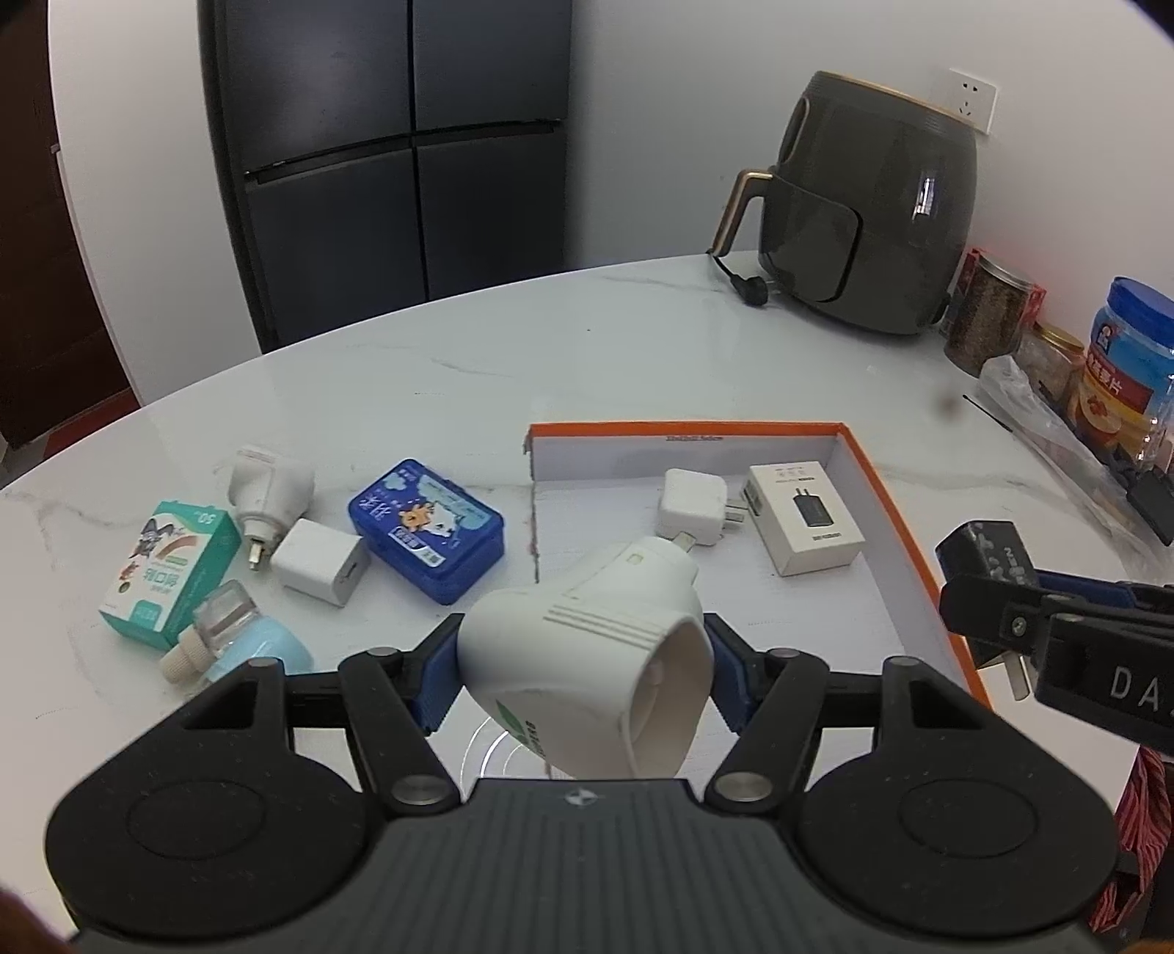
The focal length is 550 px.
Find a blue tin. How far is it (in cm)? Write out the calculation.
Position in the image: (425, 529)
Edge pixels: (394, 569), (459, 487)
Span in the image = √((459 − 394)² + (569 − 487)²) = 105 px
Actual span ≈ 6.3 cm
Distance from the camera = focal length × actual span / span in the image = 550 × 6.3 / 105 = 33.0 cm
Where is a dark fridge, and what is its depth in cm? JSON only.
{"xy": [396, 161], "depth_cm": 102.1}
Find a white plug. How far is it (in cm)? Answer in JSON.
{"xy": [263, 491], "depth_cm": 30.6}
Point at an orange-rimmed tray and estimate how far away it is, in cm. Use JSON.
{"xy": [689, 429], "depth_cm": 36.1}
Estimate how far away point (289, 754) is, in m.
0.061
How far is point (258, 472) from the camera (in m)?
0.306
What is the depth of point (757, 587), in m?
0.324
